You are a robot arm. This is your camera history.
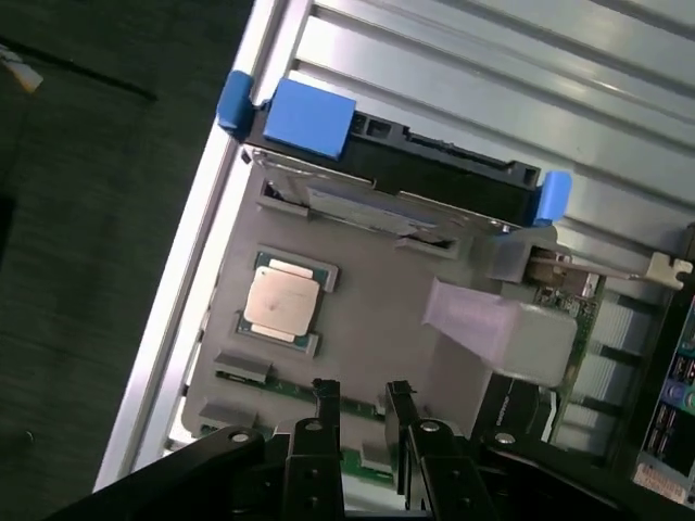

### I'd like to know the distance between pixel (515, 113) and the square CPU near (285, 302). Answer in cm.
20.9 cm

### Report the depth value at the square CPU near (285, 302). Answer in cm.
27.4 cm

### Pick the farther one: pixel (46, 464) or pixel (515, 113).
pixel (46, 464)

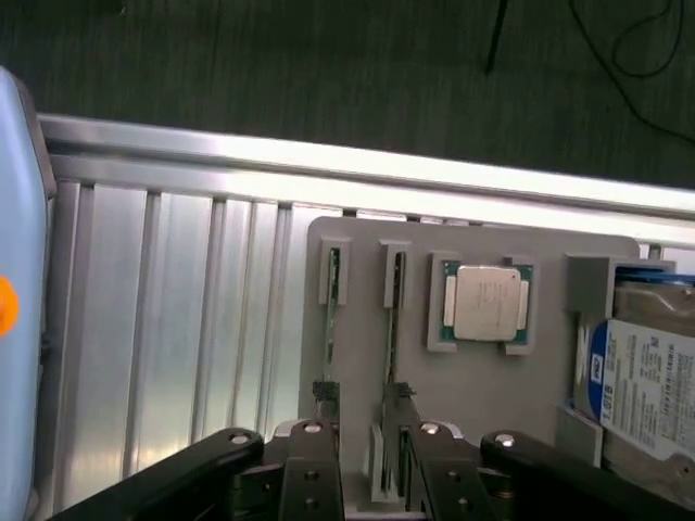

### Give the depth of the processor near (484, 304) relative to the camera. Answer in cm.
24.6 cm

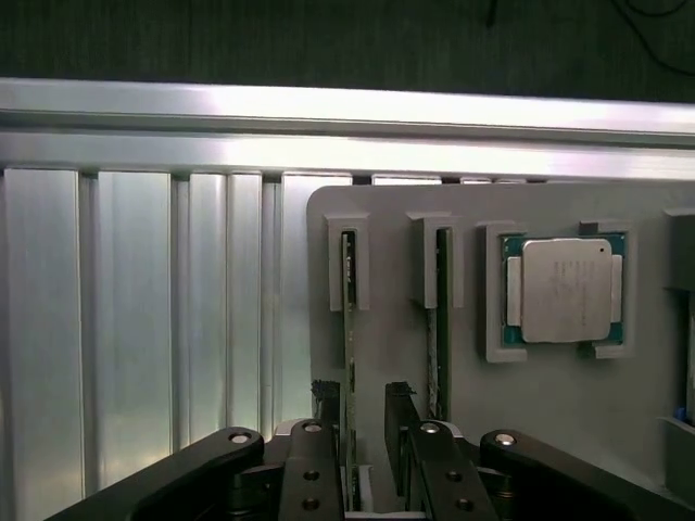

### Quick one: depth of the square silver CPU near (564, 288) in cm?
17.3 cm

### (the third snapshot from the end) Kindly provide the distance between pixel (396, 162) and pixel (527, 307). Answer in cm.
7.2 cm

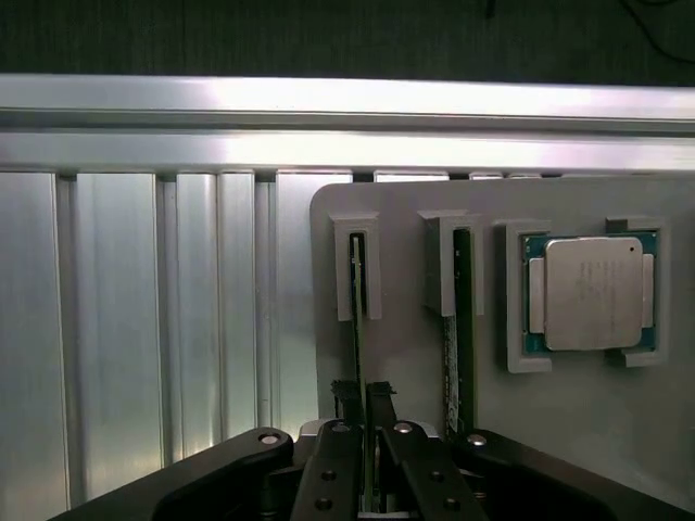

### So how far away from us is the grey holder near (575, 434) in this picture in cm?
17.5 cm

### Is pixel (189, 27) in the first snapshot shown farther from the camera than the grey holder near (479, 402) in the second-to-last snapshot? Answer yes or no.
yes

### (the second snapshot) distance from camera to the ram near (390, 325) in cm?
25.0 cm

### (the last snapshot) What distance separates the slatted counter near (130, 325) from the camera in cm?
17.4 cm

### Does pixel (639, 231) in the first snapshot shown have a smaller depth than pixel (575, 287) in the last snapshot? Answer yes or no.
no

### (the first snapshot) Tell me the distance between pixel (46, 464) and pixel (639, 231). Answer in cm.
137.7 cm

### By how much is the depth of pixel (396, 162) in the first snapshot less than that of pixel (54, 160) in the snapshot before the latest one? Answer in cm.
4.2 cm

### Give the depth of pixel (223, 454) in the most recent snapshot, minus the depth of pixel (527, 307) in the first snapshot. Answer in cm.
-6.4 cm

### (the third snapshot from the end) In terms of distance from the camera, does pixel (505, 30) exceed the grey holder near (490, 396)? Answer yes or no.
yes

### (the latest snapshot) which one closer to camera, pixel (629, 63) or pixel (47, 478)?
pixel (47, 478)

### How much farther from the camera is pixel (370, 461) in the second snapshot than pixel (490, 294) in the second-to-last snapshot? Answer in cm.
7.4 cm

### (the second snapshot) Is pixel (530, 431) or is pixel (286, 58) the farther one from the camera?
pixel (286, 58)

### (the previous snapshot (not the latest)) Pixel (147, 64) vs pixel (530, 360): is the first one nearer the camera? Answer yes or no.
no

